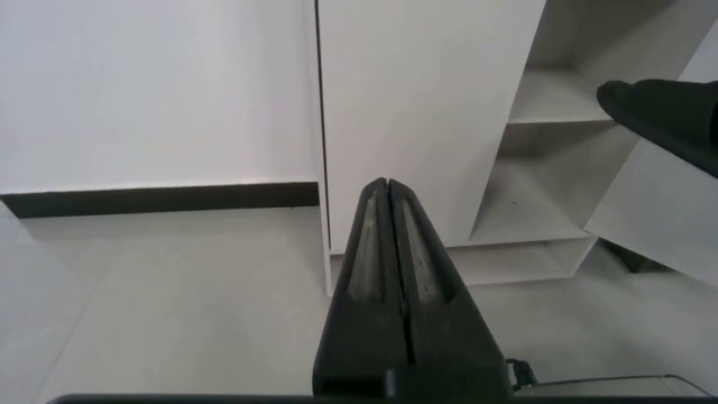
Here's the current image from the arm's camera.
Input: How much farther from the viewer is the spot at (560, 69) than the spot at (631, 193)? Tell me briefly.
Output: 60 millimeters farther.
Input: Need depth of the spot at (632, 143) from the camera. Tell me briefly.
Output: 340 millimeters from the camera.
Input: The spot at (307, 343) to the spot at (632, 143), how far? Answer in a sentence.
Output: They're about 367 millimeters apart.
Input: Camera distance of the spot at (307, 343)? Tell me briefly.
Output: 363 millimeters from the camera.
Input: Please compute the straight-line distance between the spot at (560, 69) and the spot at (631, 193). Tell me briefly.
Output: Around 162 millimeters.
